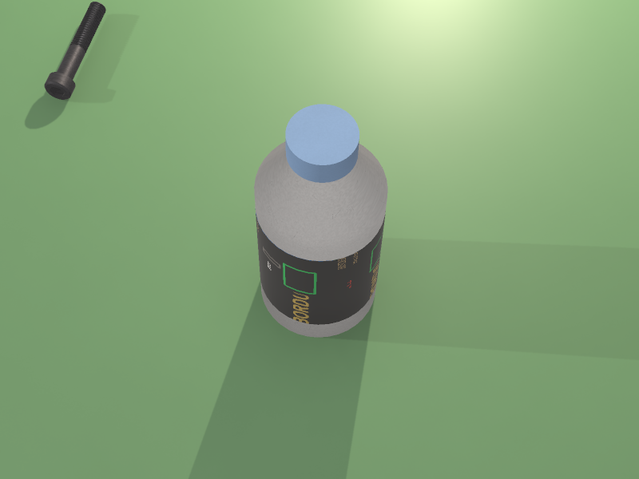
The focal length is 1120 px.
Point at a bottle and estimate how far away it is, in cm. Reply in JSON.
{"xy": [319, 223], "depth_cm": 46.6}
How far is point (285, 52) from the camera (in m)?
0.640
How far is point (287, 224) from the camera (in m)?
0.471
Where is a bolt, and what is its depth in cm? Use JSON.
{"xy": [75, 53], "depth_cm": 62.2}
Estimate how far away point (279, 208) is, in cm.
47.0
